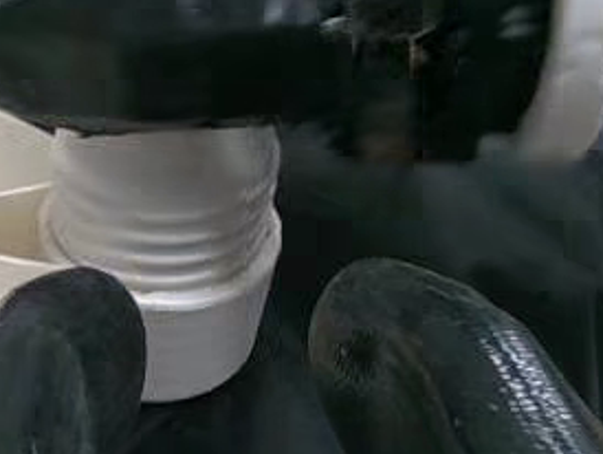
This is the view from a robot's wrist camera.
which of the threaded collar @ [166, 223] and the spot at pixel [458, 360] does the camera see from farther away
The threaded collar @ [166, 223]
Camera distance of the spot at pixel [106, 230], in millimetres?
Approx. 185mm
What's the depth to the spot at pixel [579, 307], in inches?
Approx. 11.2in
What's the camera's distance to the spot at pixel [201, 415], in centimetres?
Approx. 21.5cm
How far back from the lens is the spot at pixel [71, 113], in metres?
Approx. 0.153m
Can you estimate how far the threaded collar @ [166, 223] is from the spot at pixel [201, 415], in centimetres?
Approx. 5.5cm
